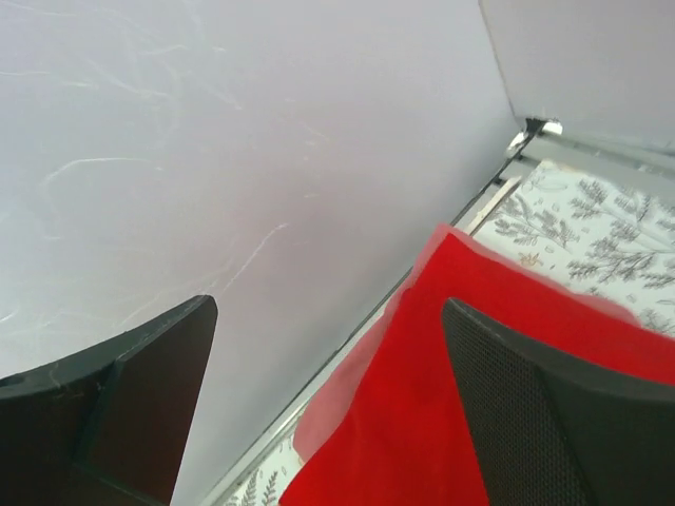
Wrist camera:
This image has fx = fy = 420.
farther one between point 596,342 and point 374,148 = point 374,148
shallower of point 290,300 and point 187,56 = point 187,56
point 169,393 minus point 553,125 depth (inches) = -9.9
